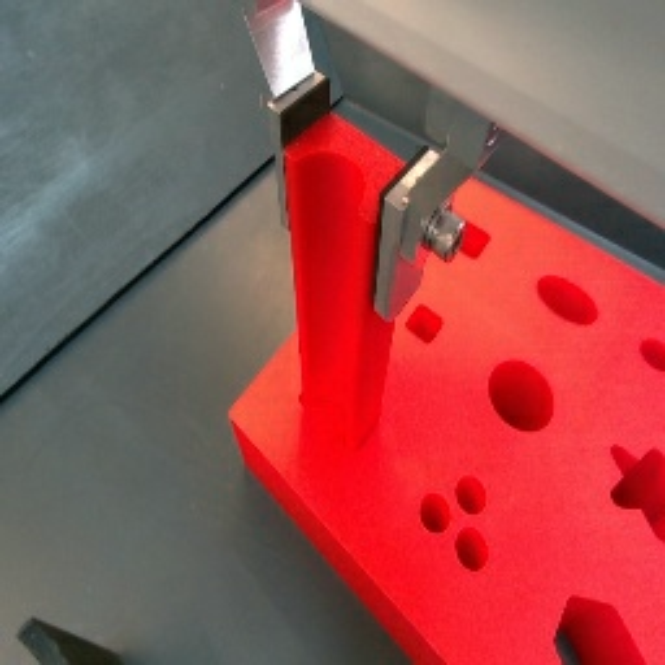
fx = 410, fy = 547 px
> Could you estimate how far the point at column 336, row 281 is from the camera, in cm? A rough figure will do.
It's 15 centimetres away.
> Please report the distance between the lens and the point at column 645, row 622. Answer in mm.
The point at column 645, row 622 sits about 168 millimetres away.
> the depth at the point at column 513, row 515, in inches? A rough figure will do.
Maybe 8 inches.
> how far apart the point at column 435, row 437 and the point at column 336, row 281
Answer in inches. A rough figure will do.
My estimate is 4 inches.
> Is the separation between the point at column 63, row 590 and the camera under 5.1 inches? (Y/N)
N
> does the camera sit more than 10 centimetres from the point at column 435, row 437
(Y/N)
Y
